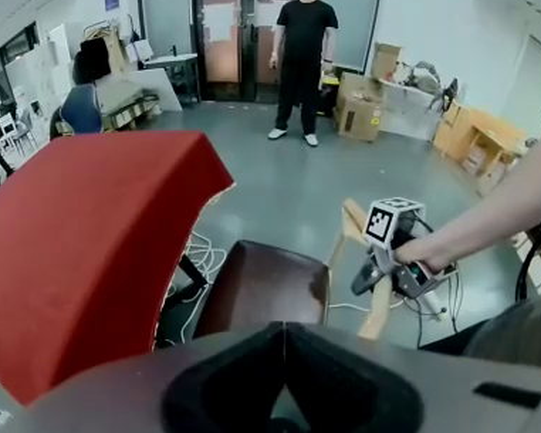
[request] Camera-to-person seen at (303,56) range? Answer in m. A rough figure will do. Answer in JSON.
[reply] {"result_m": 1.6}
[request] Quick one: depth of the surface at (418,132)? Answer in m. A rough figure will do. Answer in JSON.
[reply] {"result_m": 2.5}
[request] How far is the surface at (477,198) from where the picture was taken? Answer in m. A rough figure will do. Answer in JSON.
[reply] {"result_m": 1.7}
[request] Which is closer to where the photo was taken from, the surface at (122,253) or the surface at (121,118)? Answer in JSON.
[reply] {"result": "surface at (122,253)"}
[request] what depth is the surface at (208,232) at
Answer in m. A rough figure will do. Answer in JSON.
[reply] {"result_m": 1.3}
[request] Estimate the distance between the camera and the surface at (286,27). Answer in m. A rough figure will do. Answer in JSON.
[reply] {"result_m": 1.6}
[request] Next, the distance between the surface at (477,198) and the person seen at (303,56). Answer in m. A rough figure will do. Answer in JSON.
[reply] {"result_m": 2.3}
